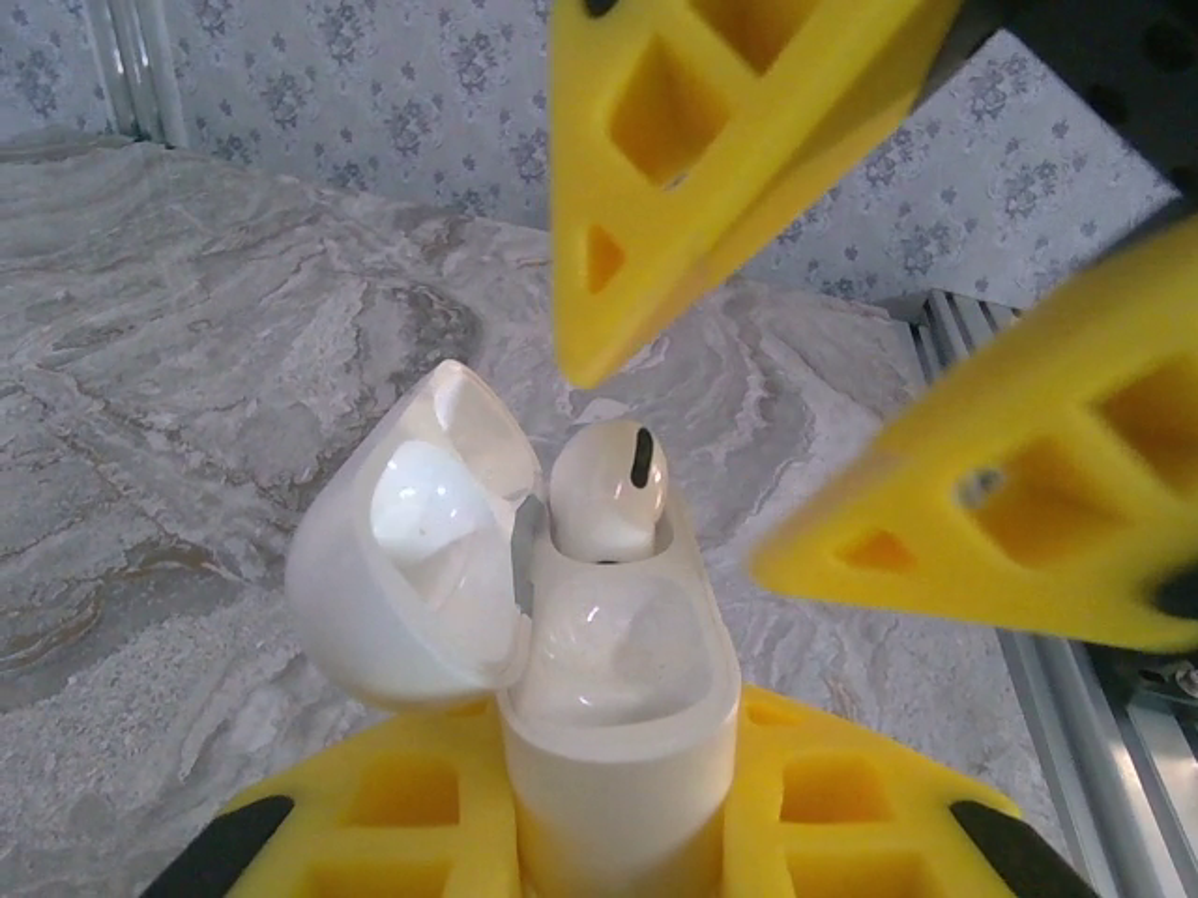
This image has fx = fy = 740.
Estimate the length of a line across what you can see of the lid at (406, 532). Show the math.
Actual span ~ 2.2 cm
Edges: (302, 522), (528, 545)
Span in pixels = sqrt((528 - 302)**2 + (545 - 522)**2) = 227 px
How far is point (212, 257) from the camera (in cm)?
47.5
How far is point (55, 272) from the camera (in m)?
0.43
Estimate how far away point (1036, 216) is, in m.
0.58
